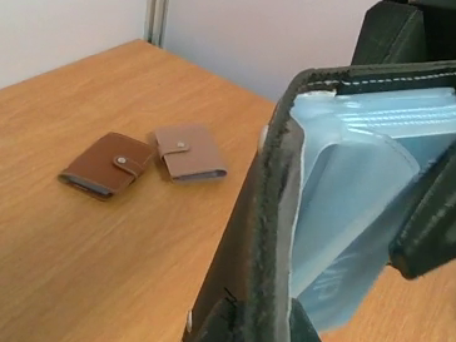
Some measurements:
If a tool must reach the tan wallet at (187, 148) from the side facing the dark brown wallet at (103, 171), is that right or left, from the camera's view?
=> Left.
If the dark brown wallet at (103, 171) were moved halfway toward the tan wallet at (187, 148), would it then be right of the tan wallet at (187, 148) in the camera's view?
=> No.
